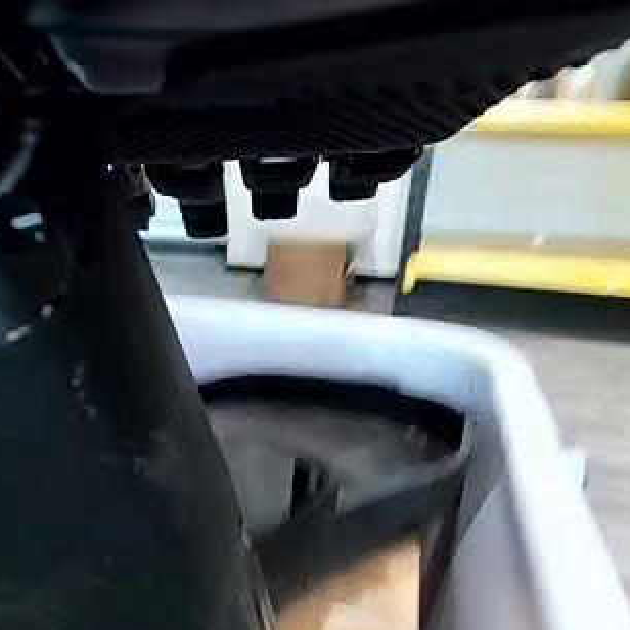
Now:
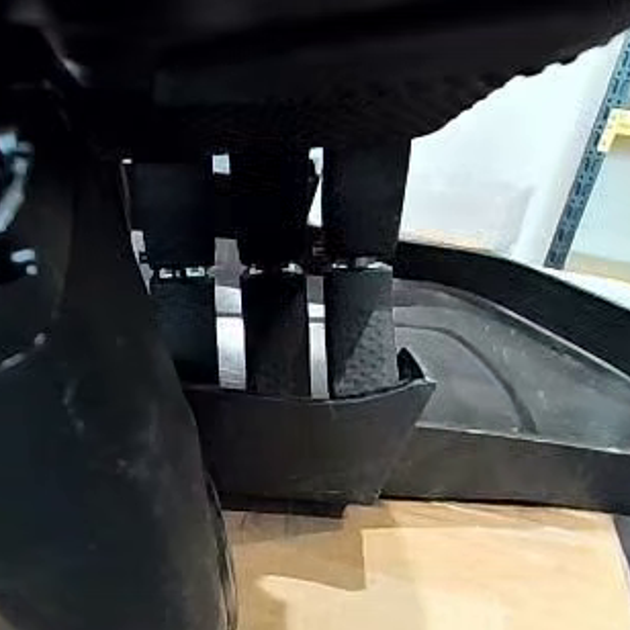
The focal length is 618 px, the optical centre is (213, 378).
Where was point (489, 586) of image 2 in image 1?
hidden
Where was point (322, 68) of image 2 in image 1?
on the gripper
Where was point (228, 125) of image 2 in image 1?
on the gripper
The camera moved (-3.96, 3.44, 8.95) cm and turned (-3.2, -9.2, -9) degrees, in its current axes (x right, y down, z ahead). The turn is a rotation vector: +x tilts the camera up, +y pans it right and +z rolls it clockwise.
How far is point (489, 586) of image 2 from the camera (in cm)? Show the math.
In image 1: hidden, so can't triangulate
Estimated depth ≈ 13.1 cm
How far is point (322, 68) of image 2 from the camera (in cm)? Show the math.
In image 1: it moves with the camera, so can't triangulate
Estimated depth ≈ 5.3 cm
